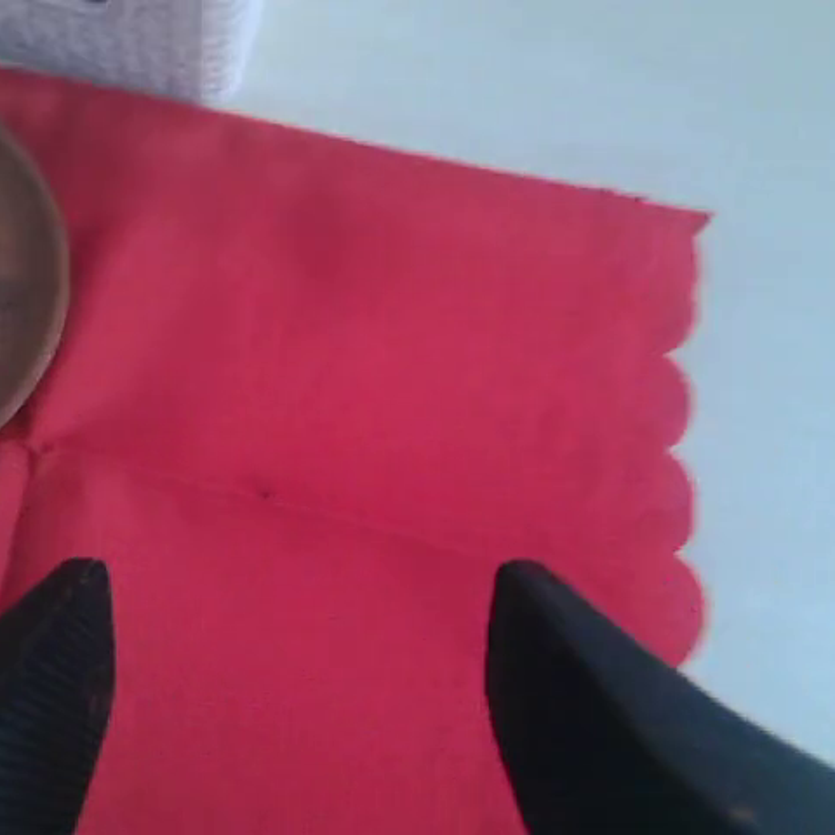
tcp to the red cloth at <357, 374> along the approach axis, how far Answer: About 172 millimeters.
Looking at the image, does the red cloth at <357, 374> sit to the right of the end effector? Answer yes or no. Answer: Yes.
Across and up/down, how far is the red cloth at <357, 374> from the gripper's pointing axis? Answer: Right 21 millimeters, then down 25 millimeters.
